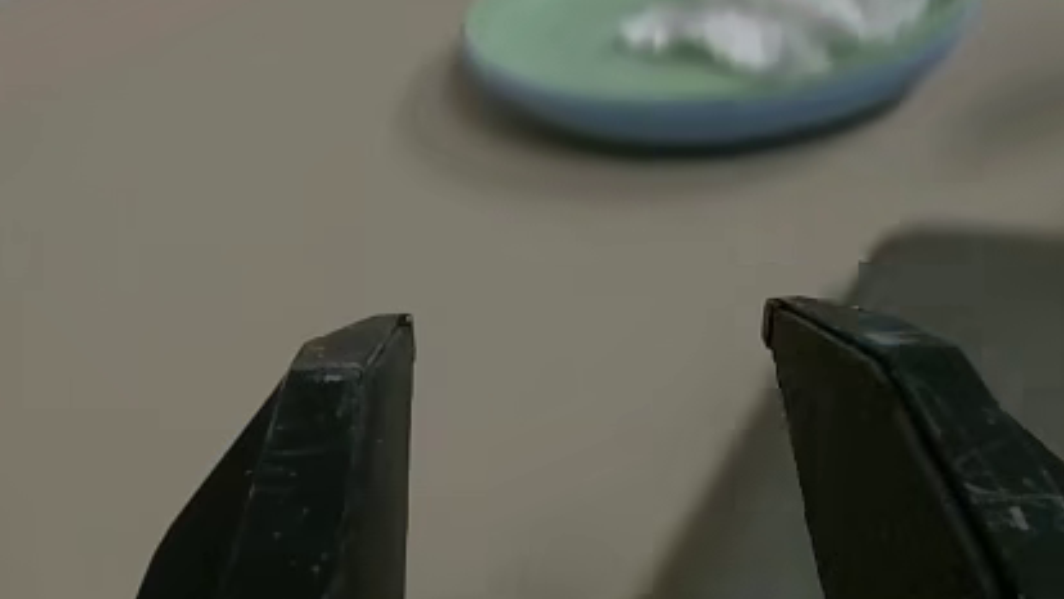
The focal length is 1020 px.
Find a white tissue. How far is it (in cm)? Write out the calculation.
Position in the image: (759, 16)
Endpoints: (640, 10), (925, 3)
Size in pixels = √((925 − 640)² + (10 − 3)²) = 285 px
Physical size ≈ 10.6 cm
Depth = focal length × physical size / size in pixels = 1020 × 10.6 / 285 = 37.9 cm
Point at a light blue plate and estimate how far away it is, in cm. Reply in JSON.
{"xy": [543, 29], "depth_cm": 39.7}
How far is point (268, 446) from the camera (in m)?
0.072
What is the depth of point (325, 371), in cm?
7.9
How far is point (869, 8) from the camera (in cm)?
36.3
